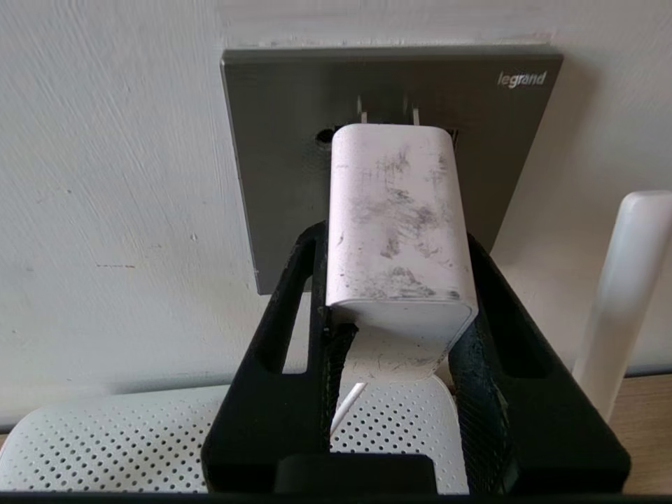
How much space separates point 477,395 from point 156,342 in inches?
6.54

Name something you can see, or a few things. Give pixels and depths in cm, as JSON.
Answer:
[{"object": "dark grey wall socket", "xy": [290, 140], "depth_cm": 12.8}, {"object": "white router", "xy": [108, 448], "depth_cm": 20.5}, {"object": "white adapter", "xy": [397, 216], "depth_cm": 10.1}]

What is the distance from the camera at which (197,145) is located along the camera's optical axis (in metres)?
0.139

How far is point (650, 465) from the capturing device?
238 millimetres

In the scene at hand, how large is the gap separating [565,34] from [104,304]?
18.8 cm

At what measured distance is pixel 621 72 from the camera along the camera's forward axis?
0.132 metres

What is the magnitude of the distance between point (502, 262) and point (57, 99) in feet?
0.541

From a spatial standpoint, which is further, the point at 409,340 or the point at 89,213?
the point at 89,213

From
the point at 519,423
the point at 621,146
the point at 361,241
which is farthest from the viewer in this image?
the point at 621,146

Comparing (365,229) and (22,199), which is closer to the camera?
(365,229)

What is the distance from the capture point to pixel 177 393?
0.736 ft

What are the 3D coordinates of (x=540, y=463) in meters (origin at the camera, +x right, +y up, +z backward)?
(0.030, -0.032, -0.066)

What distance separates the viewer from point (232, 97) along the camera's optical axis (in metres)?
0.118

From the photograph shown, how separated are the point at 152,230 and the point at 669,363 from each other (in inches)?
11.74

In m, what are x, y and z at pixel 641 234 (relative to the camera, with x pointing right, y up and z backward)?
(0.076, 0.004, -0.111)

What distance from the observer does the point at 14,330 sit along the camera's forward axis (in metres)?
0.195

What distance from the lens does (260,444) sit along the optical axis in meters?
0.069

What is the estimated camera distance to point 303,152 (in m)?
0.132
